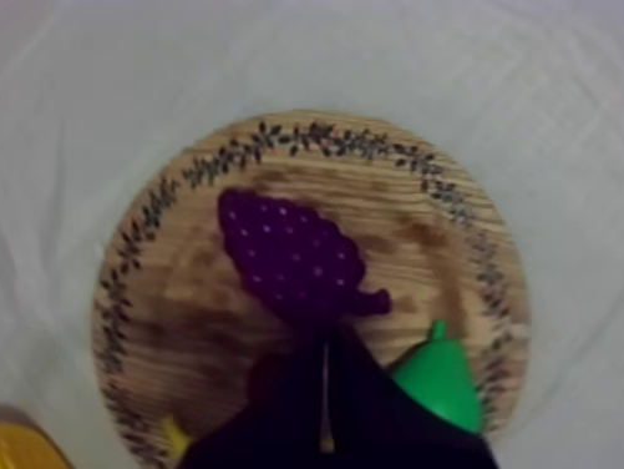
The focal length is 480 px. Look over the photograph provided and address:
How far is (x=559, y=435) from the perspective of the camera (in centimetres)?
31.5

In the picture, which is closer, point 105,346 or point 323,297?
point 323,297

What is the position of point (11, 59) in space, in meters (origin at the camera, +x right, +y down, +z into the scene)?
(-0.307, -0.179, 0.399)

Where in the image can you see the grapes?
[293,256]

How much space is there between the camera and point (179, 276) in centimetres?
35.2

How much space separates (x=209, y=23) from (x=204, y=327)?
256mm

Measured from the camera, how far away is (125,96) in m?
0.381

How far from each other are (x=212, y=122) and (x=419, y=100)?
16.3 centimetres

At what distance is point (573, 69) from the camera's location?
353 mm

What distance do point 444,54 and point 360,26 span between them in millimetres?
72

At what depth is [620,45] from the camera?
353 mm

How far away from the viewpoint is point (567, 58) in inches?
13.99

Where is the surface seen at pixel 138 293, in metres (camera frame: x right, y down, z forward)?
(-0.132, 0.045, 0.349)

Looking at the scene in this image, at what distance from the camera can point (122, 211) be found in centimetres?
36.6

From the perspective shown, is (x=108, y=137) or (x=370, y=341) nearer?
(x=370, y=341)

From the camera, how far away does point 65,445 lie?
1.111ft

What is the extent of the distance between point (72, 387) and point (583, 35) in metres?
0.535

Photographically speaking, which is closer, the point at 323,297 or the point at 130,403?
the point at 323,297
